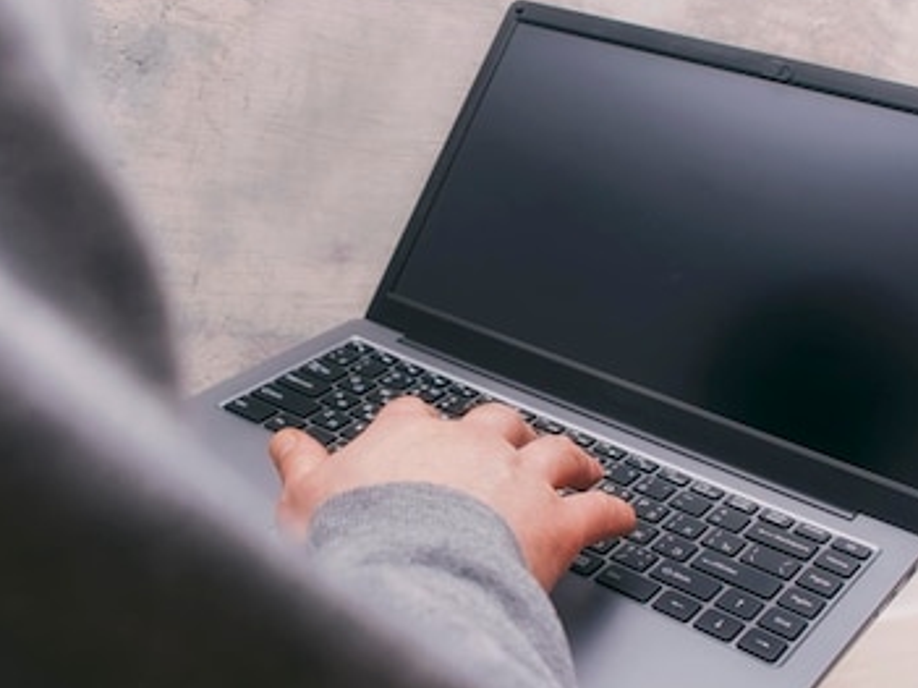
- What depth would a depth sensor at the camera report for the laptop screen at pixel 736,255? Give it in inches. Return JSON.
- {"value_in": 42.0}
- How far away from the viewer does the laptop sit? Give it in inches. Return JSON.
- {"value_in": 41.7}
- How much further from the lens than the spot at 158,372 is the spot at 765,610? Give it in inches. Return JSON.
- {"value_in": 13.3}
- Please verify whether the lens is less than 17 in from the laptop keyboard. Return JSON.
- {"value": false}
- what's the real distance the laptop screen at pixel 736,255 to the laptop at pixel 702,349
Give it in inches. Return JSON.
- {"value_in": 2.0}
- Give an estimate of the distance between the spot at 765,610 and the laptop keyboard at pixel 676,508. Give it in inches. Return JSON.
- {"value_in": 3.6}
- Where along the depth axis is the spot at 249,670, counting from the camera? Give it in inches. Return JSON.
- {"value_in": 23.0}
